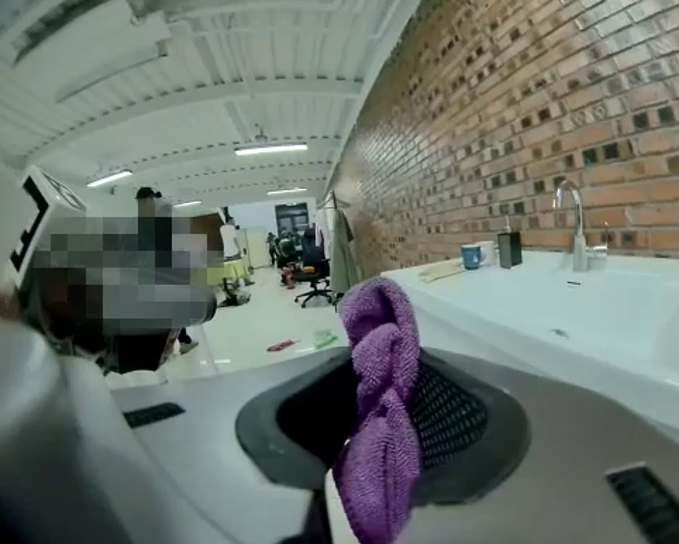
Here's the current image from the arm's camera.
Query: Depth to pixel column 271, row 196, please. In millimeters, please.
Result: 4556
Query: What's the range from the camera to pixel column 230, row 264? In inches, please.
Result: 139.5
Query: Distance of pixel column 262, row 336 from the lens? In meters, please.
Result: 2.317
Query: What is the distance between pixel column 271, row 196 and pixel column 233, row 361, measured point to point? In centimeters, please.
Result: 370.3
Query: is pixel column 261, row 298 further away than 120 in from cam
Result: Yep.
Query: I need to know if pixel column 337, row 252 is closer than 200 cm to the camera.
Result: Nope.
